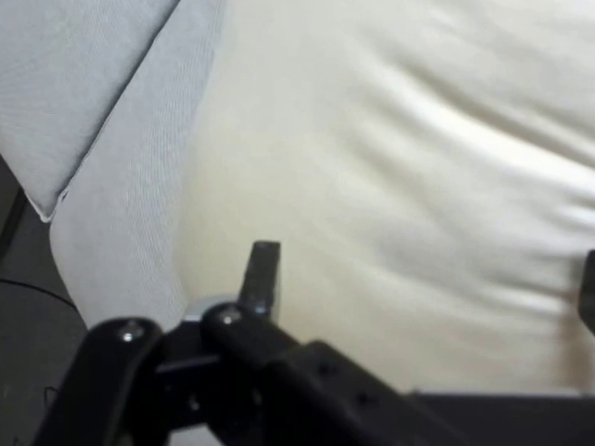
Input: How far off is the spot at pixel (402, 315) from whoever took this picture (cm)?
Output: Roughly 19.7cm.
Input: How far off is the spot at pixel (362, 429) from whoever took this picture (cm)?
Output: Roughly 7.9cm.
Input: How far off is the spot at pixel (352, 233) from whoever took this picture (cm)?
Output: Roughly 20.1cm.
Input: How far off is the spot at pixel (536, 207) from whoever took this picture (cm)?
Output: Roughly 16.6cm.
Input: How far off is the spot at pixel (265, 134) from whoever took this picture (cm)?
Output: Roughly 22.5cm.
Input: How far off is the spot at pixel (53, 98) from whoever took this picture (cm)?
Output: Roughly 59.8cm.
